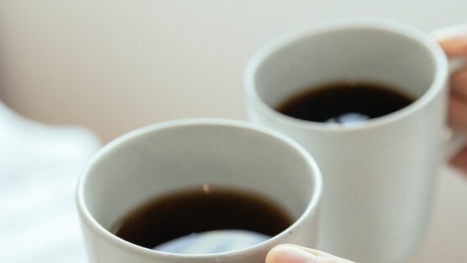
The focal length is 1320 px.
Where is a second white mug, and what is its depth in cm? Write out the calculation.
Location: (371, 146)
Endpoints: (331, 22), (402, 261)
Size in the image = √((402 - 331)² + (261 - 22)²) = 249 px
True size ≈ 10.0 cm
Depth = focal length · true size / size in the image = 1320 · 10.0 / 249 = 53.0 cm
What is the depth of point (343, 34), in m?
0.57
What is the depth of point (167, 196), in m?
0.50
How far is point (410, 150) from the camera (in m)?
0.51
